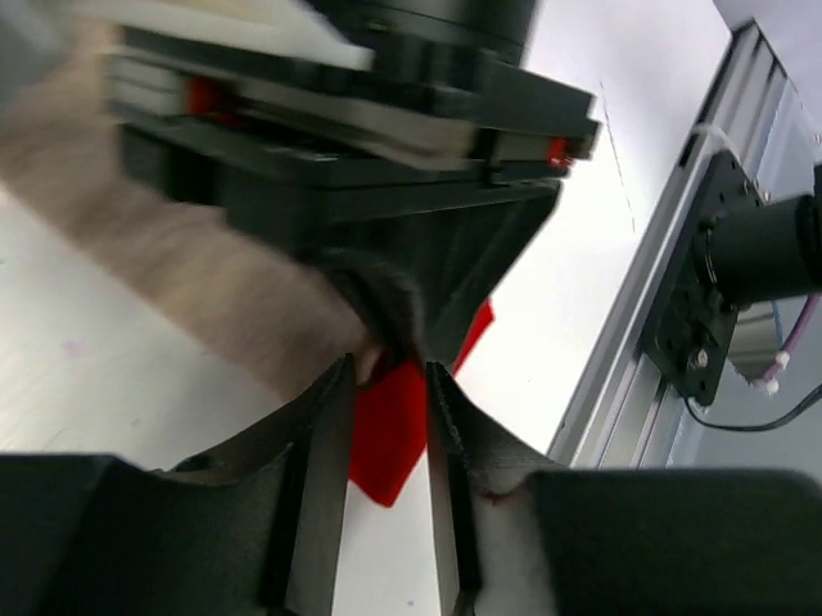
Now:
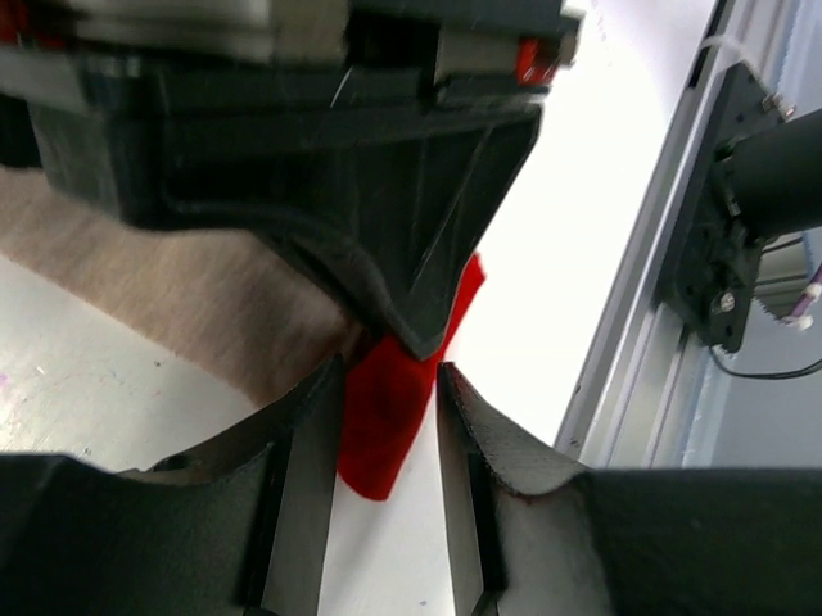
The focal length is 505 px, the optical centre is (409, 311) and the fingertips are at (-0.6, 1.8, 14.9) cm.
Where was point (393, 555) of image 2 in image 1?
[393, 558]
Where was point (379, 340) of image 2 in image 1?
[401, 363]
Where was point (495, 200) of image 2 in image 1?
[513, 256]
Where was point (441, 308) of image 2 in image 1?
[456, 341]
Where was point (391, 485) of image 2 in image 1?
[397, 493]
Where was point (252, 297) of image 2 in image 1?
[293, 314]
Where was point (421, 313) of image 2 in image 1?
[441, 344]
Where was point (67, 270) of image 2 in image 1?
[140, 275]
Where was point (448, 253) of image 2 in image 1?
[469, 295]
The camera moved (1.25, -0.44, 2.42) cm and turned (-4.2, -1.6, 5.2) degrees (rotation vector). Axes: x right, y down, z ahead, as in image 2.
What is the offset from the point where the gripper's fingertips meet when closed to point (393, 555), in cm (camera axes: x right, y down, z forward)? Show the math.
Match in image 1: (393, 558)
Lens distortion: small
Corrected for the turn = (393, 558) rotated by (4.2, 1.6, -5.2) degrees = (427, 513)
Disparity in y = 513 - 555 = -42 px
Pixels from centre = 513 - 311 = 202 px
Depth = (focal length × move down - pixels from centre × move ahead) / disparity = (505 × (-0.44) - 202 × 2.42) / (-42) = (-222.2 - 488.84) / (-42) = -711.04 / (-42) = 16.9 cm
Right of the camera = (x - centre x) × depth / focal length = (393 - 409) × 16.9 / 505 = -0.5 cm
Down from the camera = (y - centre y) × depth / focal length = (555 - 311) × 16.9 / 505 = 8.2 cm
From the fingertips = (right, down, depth) - fingertips = (-0.5, 8.2, 16.9) - (-0.6, 1.8, 14.9) = (0.1, 6.4, 2.0) cm
Between the fingers? no
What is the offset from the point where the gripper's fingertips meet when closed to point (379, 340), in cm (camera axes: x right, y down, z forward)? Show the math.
Match in image 1: (401, 363)
Lens distortion: small
Corrected for the turn = (401, 363) rotated by (4.2, 1.6, -5.2) degrees = (418, 326)
Disparity in x = 418 - 379 = 39 px
Pixels from centre = 418 - 409 = 9 px
Depth = (focal length × move right - pixels from centre × move ahead) / disparity = (505 × 1.25 - 9 × 2.42) / 39 = (631.25 - 21.78) / 39 = 609.47 / 39 = 15.6 cm
Right of the camera = (x - centre x) × depth / focal length = (379 - 409) × 15.6 / 505 = -0.9 cm
Down from the camera = (y - centre y) × depth / focal length = (340 - 311) × 15.6 / 505 = 0.9 cm
From the fingertips = (right, down, depth) - fingertips = (-0.9, 0.9, 15.6) - (-0.6, 1.8, 14.9) = (-0.3, -0.9, 0.7) cm
Between the fingers? maybe
